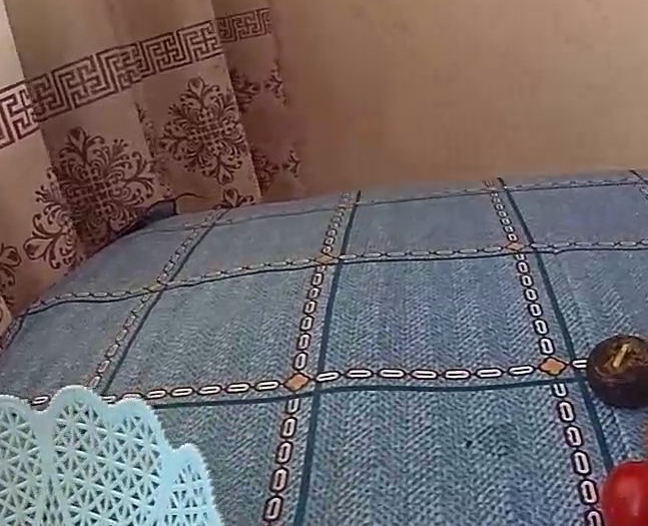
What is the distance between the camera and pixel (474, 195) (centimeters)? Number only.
50.8
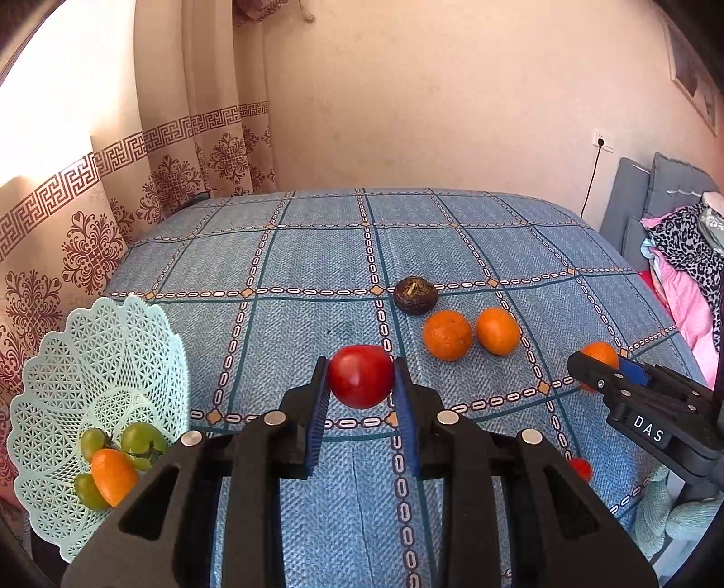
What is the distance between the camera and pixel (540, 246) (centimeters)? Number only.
32.4
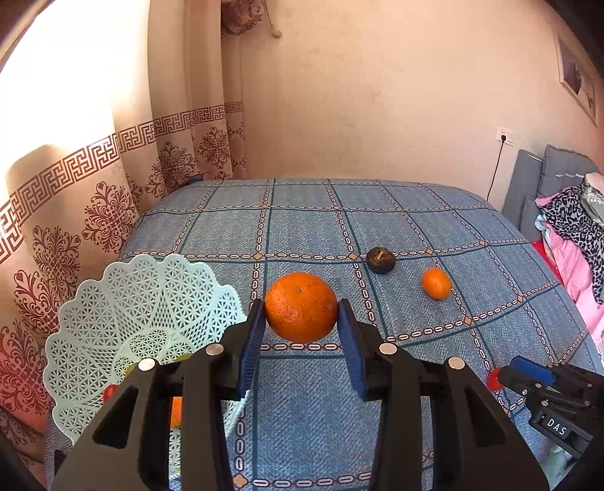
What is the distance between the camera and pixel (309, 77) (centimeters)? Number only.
84.6
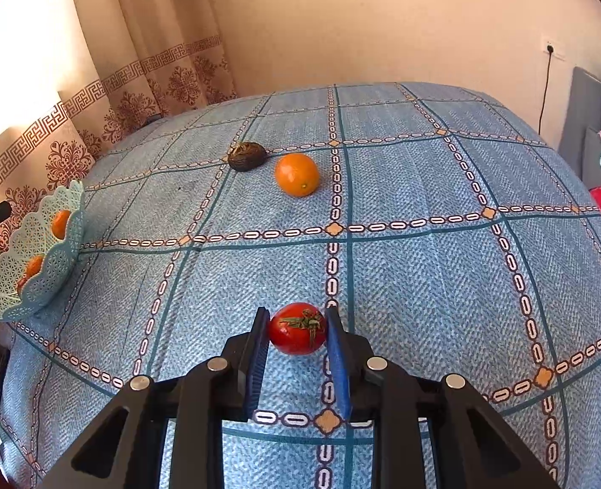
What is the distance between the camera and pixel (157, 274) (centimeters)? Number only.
19.0
